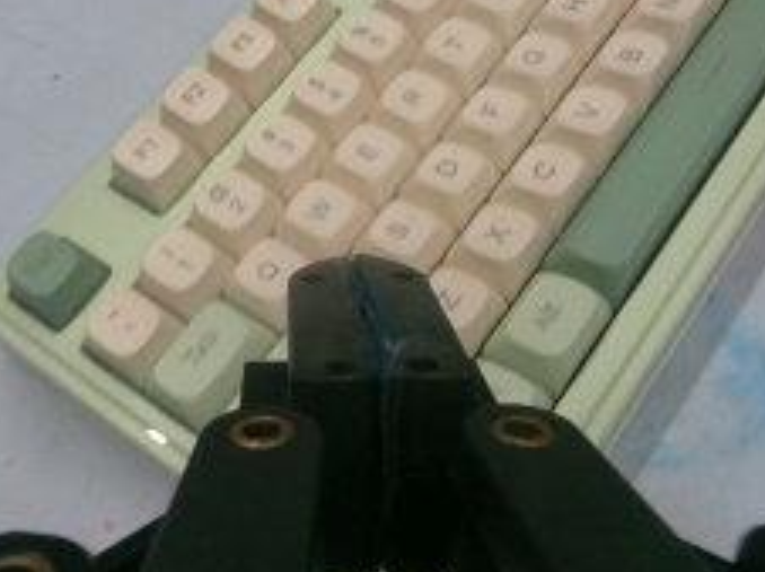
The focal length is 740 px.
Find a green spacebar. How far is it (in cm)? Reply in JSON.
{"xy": [604, 252], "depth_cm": 15.0}
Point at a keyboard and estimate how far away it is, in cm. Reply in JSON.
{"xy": [512, 123], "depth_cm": 16.7}
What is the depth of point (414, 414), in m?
0.088
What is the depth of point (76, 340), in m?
0.171
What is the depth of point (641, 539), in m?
0.063
